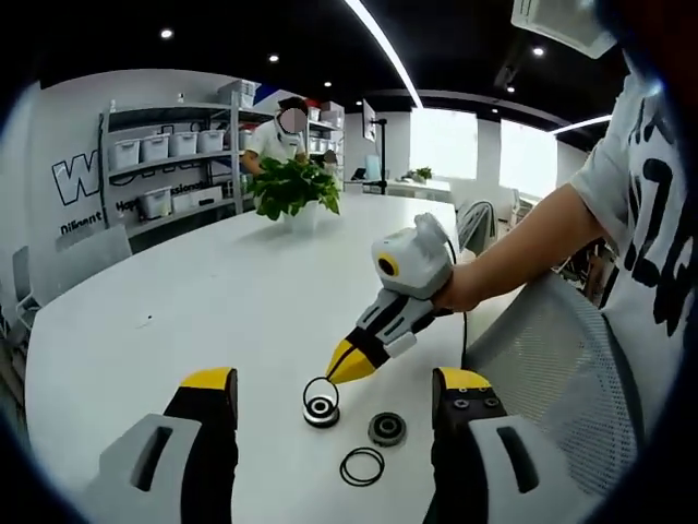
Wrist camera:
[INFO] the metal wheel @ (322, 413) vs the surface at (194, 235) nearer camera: the metal wheel @ (322, 413)
